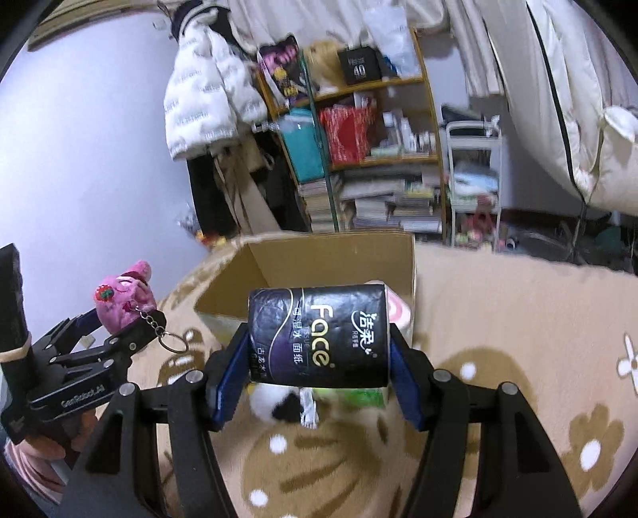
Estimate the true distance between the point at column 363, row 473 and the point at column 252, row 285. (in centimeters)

30.6 cm

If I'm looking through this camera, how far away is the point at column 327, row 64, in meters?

0.760 m

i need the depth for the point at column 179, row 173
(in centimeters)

116.3 cm

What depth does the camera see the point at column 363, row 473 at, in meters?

0.175 m

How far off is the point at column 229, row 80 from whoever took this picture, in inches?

30.2 in

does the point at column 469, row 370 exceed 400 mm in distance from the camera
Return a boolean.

False

